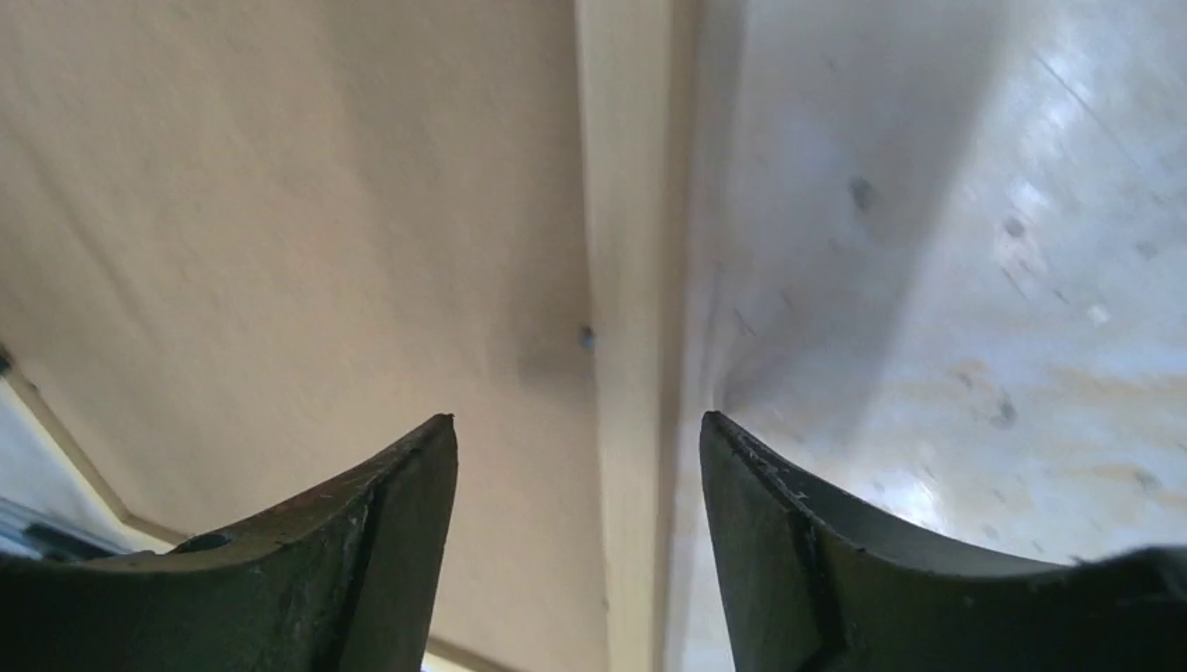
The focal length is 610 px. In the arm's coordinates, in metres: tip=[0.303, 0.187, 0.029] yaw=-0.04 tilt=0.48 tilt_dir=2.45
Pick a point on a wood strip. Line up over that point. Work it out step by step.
Wood strip: pixel (631, 34)
Going straight down, the gripper lands at: (595, 396)
Error right in the picture ≈ 0.007 m
Error up in the picture ≈ 0.086 m
Picture right, in the arm's axes = (cos(yaw), sin(yaw)) = (cos(-0.04), sin(-0.04)) = (0.999, -0.040)
Picture up, in the arm's axes = (-sin(yaw), cos(yaw)) = (0.040, 0.999)
Move = error right × picture right + error up × picture up = 0.007 × (0.999, -0.040) + 0.086 × (0.040, 0.999) = (0.010, 0.086) m
New position = tip + move = (0.303, 0.187) + (0.010, 0.086) = (0.313, 0.273) m
Distance to move = √(0.010² + 0.086²) = 0.087 m
Already lined up (within 0.02 m)? 0.087 ≥ 0.02, so no
